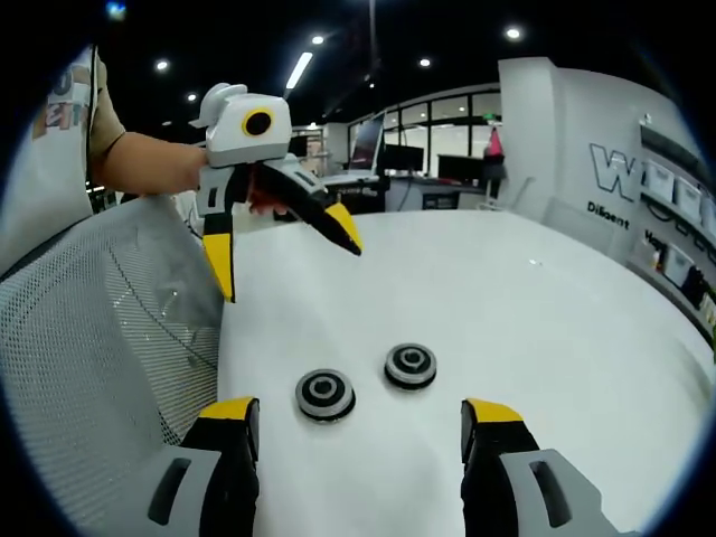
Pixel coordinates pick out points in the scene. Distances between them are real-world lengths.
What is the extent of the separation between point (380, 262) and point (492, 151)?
2.31 metres

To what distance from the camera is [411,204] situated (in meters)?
2.02

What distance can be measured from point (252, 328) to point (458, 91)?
3836mm

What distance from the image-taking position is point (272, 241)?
1.639 ft

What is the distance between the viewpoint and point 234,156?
0.530 ft

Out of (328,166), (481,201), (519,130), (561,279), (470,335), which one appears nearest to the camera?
(470,335)

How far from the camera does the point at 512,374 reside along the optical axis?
179mm

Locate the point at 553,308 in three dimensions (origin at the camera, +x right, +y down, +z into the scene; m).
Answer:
(0.291, 0.038, 0.270)

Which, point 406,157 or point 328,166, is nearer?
point 406,157

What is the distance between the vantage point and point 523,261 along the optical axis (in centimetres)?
42.5

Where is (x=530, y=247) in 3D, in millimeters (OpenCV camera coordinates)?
(455, -95, 511)

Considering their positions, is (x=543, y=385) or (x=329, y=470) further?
(x=543, y=385)

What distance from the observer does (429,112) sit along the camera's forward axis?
123.59 inches

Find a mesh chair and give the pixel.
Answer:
(102, 337)

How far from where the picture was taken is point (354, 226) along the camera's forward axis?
0.20 metres

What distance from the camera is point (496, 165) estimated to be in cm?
187.3

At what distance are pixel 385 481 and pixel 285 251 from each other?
41.6cm

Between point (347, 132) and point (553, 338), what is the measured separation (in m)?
5.01
